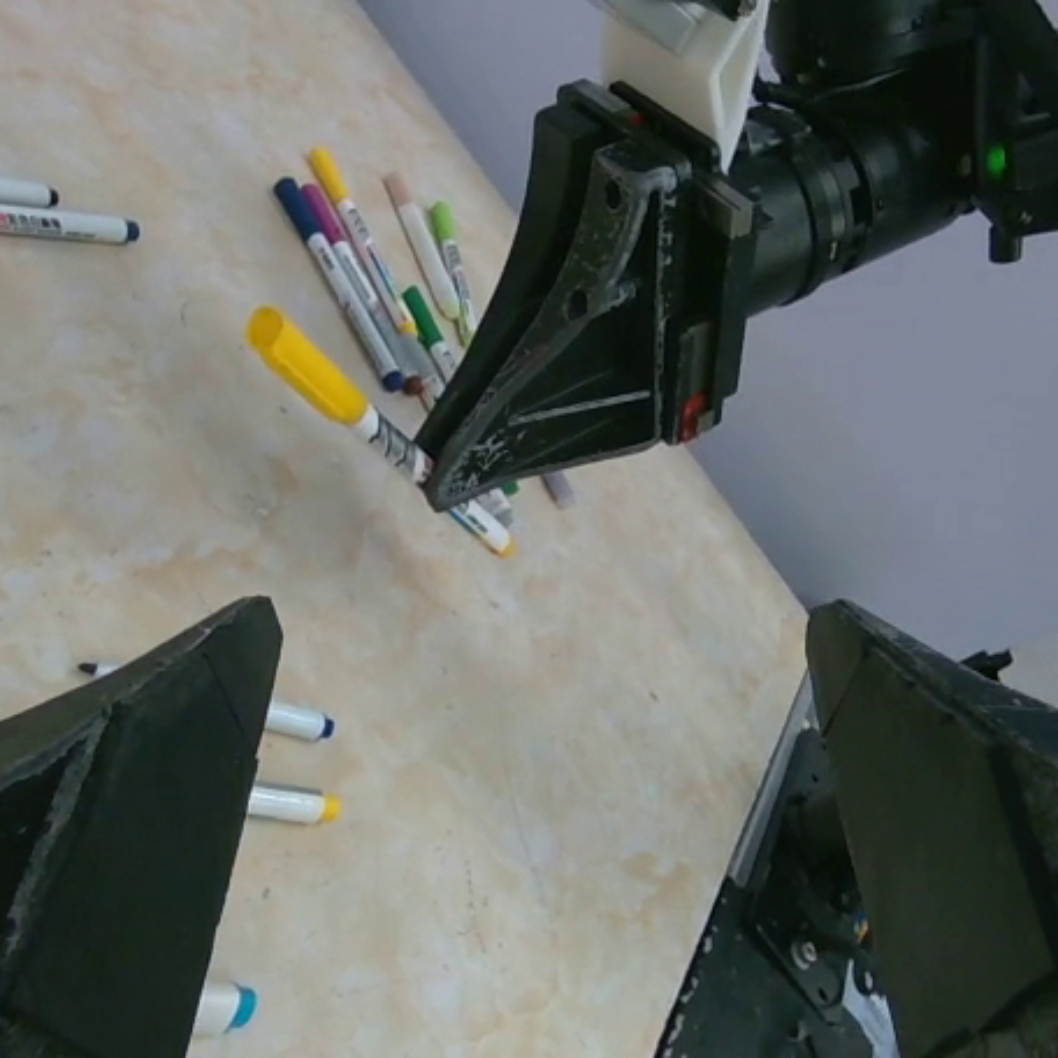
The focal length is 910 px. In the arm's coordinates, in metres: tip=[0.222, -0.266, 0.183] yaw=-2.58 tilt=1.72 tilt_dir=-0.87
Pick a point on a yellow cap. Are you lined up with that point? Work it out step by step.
Yellow cap: at (281, 342)
Spot straight below the gripper: (101, 967)
Gap right in the picture: about -0.050 m (as if seen from straight overhead; perspective puts the point's pixel right of the landing spot)
Gap up in the picture: about 0.095 m
Picture right, in the arm's axes = (cos(yaw), sin(yaw)) = (cos(-2.58), sin(-2.58)) = (-0.846, -0.533)
Picture up, in the arm's axes = (-sin(yaw), cos(yaw)) = (0.533, -0.846)
Move = gap right * picture right + gap up * picture up = -0.050 * (-0.846, -0.533) + 0.095 * (0.533, -0.846) = (0.093, -0.054) m
New position = tip + move = (0.222, -0.266) + (0.093, -0.054) = (0.315, -0.320) m
Distance to move = sqrt(0.093^2 + (-0.054)^2) = 0.108 m
Lined up (within 0.02 m)? 0.108 >= 0.02, so no
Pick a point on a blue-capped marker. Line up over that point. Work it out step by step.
Blue-capped marker: at (286, 189)
Spot straight below the gripper: (101, 967)
Gap right in the picture: about -0.067 m (as if seen from straight overhead; perspective puts the point's pixel right of the landing spot)
Gap up in the picture: about 0.389 m
Picture right, in the arm's axes = (cos(yaw), sin(yaw)) = (cos(-2.58), sin(-2.58)) = (-0.846, -0.533)
Picture up, in the arm's axes = (-sin(yaw), cos(yaw)) = (0.533, -0.846)
Move = gap right * picture right + gap up * picture up = -0.067 * (-0.846, -0.533) + 0.389 * (0.533, -0.846) = (0.264, -0.293) m
New position = tip + move = (0.222, -0.266) + (0.264, -0.293) = (0.486, -0.559) m
Distance to move = sqrt(0.264^2 + (-0.293)^2) = 0.394 m
Lined up to begin with (within 0.02 m)? 0.394 >= 0.02, so no
